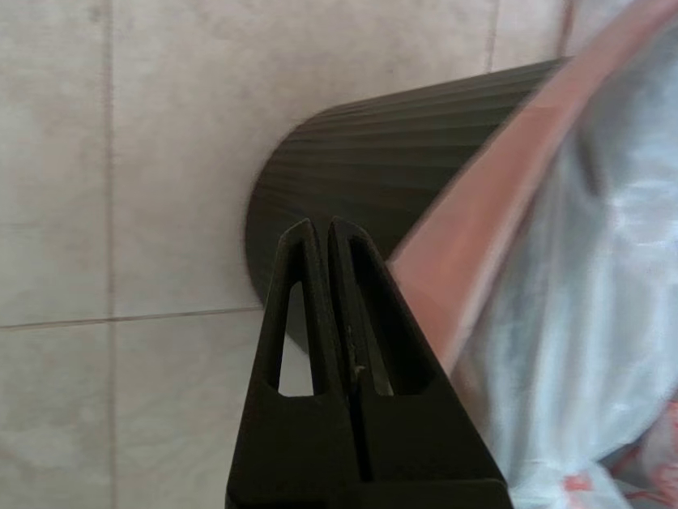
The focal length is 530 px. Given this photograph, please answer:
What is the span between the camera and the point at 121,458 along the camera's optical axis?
1.214ft

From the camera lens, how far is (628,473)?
24.8cm

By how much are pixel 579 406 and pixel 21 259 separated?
0.320 metres

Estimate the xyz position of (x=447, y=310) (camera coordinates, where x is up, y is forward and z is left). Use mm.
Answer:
(-14, 140, -27)

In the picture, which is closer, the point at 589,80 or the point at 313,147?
the point at 589,80

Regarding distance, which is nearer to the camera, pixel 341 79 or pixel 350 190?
pixel 350 190

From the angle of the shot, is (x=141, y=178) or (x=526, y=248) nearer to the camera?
(x=526, y=248)

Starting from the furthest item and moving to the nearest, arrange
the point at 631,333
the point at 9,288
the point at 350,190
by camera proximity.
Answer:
the point at 9,288 > the point at 350,190 > the point at 631,333

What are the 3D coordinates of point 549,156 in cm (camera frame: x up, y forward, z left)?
(2.4, 13.7, -5.1)

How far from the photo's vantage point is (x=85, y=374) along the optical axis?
0.346 m

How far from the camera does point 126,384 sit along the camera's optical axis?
36.2 cm

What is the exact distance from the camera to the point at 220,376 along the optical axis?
1.297ft

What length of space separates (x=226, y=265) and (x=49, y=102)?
0.521ft

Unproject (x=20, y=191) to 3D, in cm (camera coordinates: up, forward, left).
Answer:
(4.0, 30.9, 20.0)

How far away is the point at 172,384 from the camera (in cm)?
37.9

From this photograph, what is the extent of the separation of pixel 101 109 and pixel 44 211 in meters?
0.075

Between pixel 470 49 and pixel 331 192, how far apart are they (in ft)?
0.791

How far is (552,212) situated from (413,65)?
12.81 inches

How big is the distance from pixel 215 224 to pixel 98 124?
102mm

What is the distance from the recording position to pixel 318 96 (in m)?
0.395

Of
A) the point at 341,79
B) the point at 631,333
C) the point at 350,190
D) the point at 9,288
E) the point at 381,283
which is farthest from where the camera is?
the point at 341,79

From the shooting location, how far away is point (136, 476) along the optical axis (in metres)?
0.378

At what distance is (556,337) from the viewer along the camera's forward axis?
12.7 centimetres
